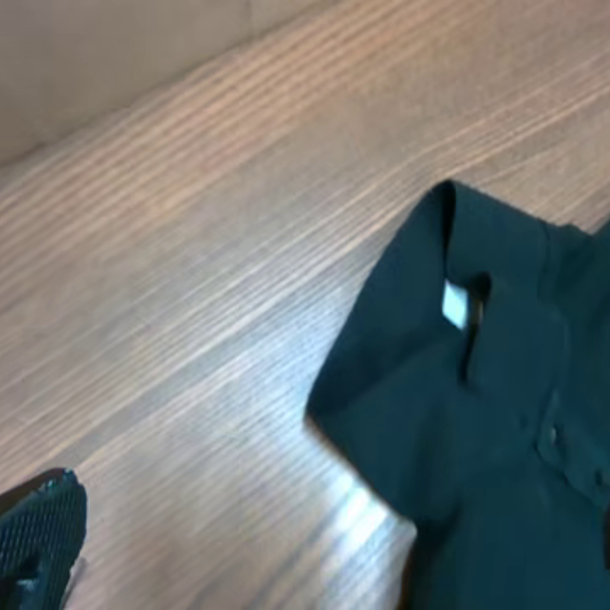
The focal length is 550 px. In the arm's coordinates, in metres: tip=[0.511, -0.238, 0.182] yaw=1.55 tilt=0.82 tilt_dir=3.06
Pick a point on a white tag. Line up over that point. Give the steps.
White tag: at (454, 299)
Spot straight below the gripper: (320, 507)
Error right in the image ≈ 0.069 m
Error up in the image ≈ 0.105 m
Image right, in the arm's axes = (cos(yaw), sin(yaw)) = (cos(1.55), sin(1.55)) = (0.021, 1.000)
Image up, in the arm's axes = (-sin(yaw), cos(yaw)) = (-1.000, 0.021)
Move = error right · image right + error up · image up = 0.069 · (0.021, 1.000) + 0.105 · (-1.000, 0.021) = (-0.104, 0.071) m
Goal = tip + move = (0.511, -0.238) + (-0.104, 0.071) = (0.407, -0.167) m
Distance to move = √((-0.104)² + 0.071²) = 0.126 m
Lined up already (within 0.02 m)? 0.126 ≥ 0.02, so no
